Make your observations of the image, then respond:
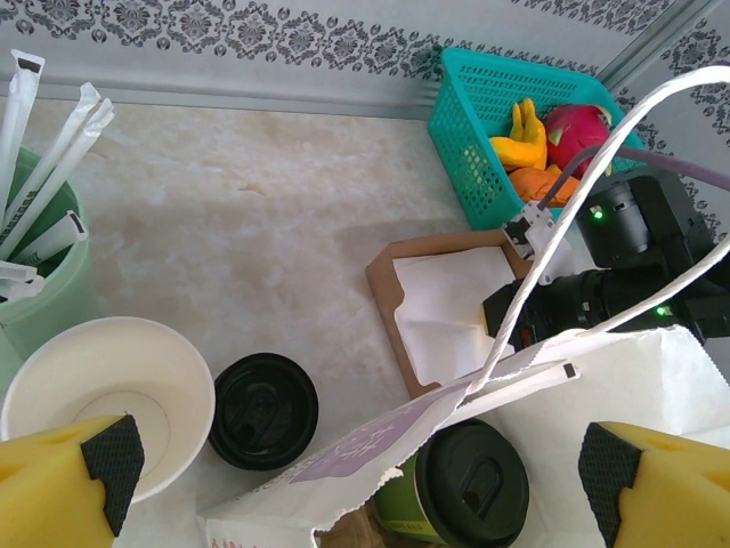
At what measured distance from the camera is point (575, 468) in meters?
0.291

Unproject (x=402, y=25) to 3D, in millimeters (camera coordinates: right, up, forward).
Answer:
(55, 312, 552)

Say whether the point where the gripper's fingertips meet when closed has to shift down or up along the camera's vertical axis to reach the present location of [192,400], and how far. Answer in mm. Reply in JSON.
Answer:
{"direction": "down", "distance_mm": 36}

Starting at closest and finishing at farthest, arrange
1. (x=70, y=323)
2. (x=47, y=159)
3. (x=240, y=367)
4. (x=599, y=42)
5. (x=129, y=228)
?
(x=47, y=159) < (x=70, y=323) < (x=240, y=367) < (x=129, y=228) < (x=599, y=42)

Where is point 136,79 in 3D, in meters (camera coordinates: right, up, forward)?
(-0.244, 0.218, 0.489)

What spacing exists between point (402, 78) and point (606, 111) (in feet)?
1.013

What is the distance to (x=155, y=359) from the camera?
0.265 m

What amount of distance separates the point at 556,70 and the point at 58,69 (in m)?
0.656

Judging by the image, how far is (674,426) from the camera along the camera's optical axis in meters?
0.233

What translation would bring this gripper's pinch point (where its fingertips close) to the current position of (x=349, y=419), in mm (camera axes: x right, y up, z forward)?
(-8, -97, 322)

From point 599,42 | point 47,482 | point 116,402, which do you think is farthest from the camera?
point 599,42

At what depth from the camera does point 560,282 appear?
0.392m

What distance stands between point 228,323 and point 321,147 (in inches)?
10.21

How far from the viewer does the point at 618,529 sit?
0.083m

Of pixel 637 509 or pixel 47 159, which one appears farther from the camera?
pixel 47 159

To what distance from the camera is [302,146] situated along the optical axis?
544mm

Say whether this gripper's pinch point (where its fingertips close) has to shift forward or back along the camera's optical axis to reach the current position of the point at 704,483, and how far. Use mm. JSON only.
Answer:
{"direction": "back", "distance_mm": 27}

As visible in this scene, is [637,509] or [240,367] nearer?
[637,509]

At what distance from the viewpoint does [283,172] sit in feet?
1.681

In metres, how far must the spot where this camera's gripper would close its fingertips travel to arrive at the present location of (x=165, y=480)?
0.150

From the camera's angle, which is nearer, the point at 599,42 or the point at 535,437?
the point at 535,437

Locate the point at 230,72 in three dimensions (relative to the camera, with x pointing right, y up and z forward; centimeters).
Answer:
(-15.0, 24.3, 52.8)

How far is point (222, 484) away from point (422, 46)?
0.562 metres

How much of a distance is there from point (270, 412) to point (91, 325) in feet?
0.595

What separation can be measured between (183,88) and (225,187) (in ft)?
0.478

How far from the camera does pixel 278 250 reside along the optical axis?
1.527 feet

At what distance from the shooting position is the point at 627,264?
12.48 inches
